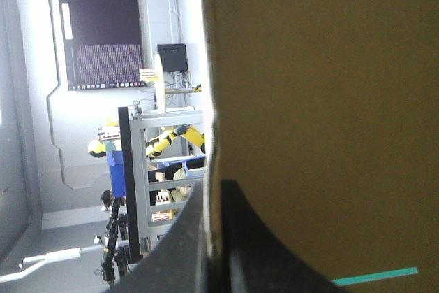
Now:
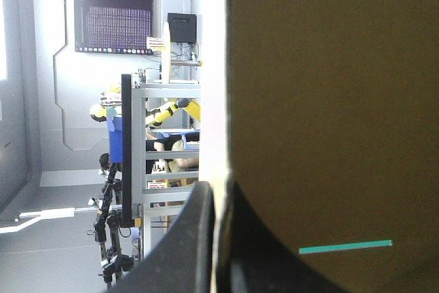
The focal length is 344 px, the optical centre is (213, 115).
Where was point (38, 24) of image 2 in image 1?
[30, 67]
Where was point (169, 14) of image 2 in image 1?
[158, 45]
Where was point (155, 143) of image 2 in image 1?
[157, 173]
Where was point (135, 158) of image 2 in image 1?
[139, 190]
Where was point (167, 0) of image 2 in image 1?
[155, 32]
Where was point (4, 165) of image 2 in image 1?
[4, 210]
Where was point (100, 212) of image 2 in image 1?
[106, 250]
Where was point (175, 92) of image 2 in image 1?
[172, 120]
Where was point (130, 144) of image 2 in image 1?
[132, 176]
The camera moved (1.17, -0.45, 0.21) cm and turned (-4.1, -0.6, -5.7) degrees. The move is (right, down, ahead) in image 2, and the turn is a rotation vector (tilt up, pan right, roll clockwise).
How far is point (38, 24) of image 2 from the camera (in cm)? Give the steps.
Match in image 1: (30, 67)
Lens distortion: small
Corrected for the turn = (30, 67) rotated by (4.1, 0.6, 5.7) degrees = (39, 24)
Disparity in x = 39 - 38 = 1 px, too small to triangulate
Estimated depth ~ 461.7 cm
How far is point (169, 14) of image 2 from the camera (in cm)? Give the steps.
Match in image 1: (158, 45)
Lens distortion: small
Corrected for the turn = (158, 45) rotated by (4.1, 0.6, 5.7) degrees = (169, 14)
Disparity in x = 169 - 169 = 0 px, too small to triangulate
Estimated depth ~ 484.6 cm
